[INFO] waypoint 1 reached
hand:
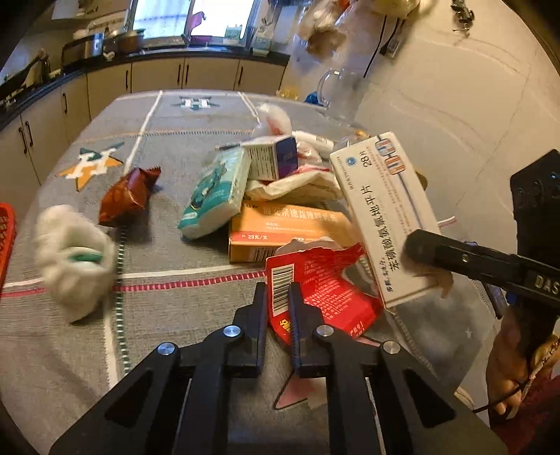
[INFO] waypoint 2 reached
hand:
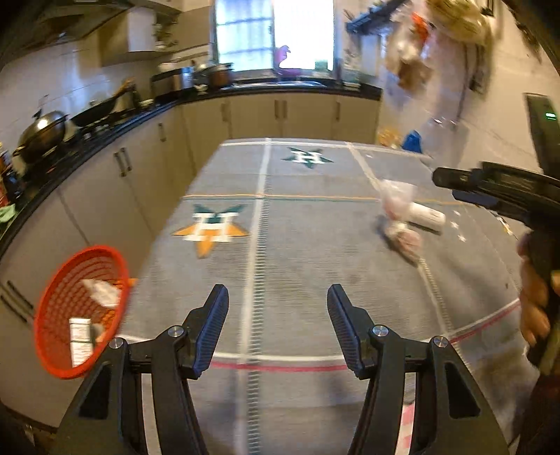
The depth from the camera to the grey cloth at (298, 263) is 234 mm.
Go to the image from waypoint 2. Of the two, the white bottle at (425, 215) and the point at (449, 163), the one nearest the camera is the white bottle at (425, 215).
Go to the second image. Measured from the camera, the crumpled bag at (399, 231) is 230 mm away.
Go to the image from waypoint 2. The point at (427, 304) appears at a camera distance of 185 mm.
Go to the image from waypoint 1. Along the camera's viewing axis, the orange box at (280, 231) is 151 mm out.
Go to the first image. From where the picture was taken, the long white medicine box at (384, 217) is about 118 mm away.
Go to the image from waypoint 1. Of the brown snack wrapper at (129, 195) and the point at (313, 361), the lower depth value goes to the point at (313, 361).
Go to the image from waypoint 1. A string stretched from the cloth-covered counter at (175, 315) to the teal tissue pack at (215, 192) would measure 82 mm.
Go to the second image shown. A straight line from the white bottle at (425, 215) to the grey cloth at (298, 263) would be 205 mm long.
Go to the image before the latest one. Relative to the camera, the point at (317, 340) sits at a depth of 74 mm.
